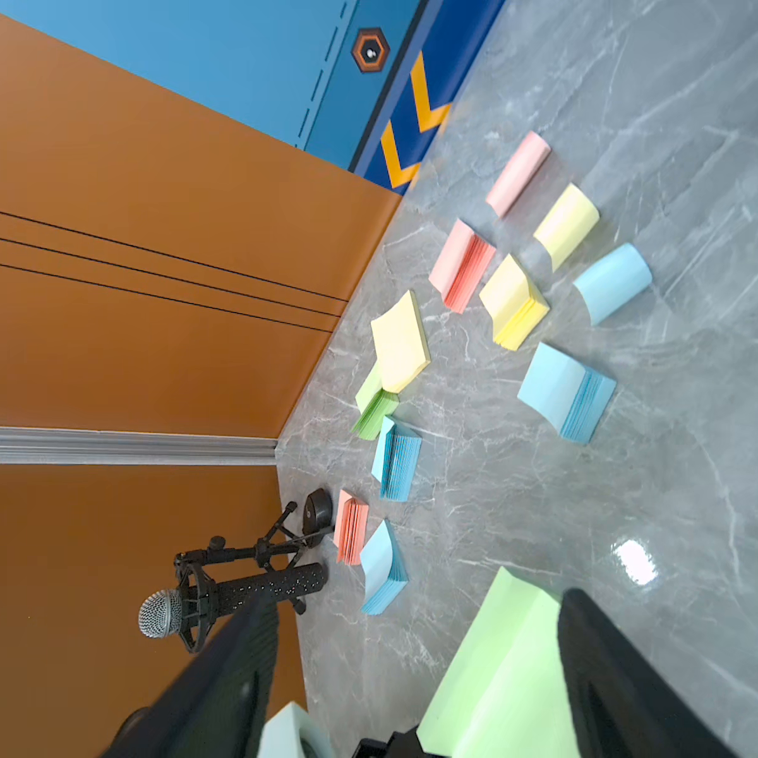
The green page at column 501, row 706 sideways from the fingers: how far in centimeters? Answer in JSON. Use signs: + is right.

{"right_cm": 3.5}

What's the distance to the green page at column 501, row 706 from the camera position in centimeters? Answer in JSON.

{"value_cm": 18.3}

